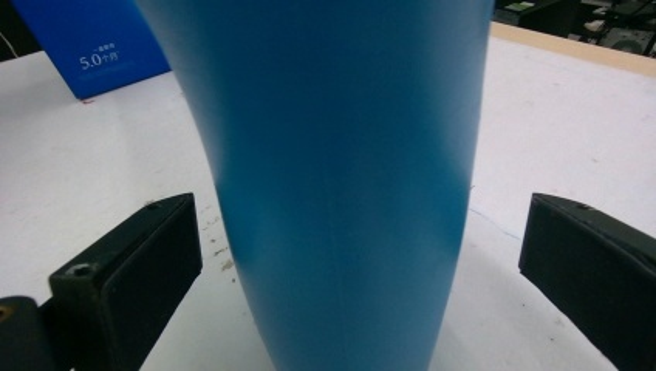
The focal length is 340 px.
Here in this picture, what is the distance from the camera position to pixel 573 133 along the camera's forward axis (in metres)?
0.209

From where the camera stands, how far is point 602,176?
7.11 inches

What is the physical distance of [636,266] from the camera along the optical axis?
0.062 metres

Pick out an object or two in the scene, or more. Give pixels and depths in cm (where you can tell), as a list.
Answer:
- blue box (93, 47): 30.2 cm
- blue bottle (341, 178)

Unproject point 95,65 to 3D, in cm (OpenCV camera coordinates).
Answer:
(-21.6, -11.1, 31.0)

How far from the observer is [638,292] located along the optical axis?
0.062 metres

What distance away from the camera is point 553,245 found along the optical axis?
0.268 feet

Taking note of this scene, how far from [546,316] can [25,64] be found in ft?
1.921

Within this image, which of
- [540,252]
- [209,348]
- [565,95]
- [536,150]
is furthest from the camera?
[565,95]

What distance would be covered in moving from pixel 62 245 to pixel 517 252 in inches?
9.30

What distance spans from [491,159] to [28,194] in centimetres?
29.9

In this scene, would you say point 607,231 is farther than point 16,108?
No

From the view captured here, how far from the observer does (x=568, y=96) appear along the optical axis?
240 mm

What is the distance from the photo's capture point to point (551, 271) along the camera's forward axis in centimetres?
8.3

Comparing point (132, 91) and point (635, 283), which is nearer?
point (635, 283)

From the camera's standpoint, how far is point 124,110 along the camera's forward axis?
296 mm

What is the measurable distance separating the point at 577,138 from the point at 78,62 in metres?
0.400

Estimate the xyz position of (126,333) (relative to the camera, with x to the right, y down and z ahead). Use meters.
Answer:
(-0.037, 0.027, 0.061)
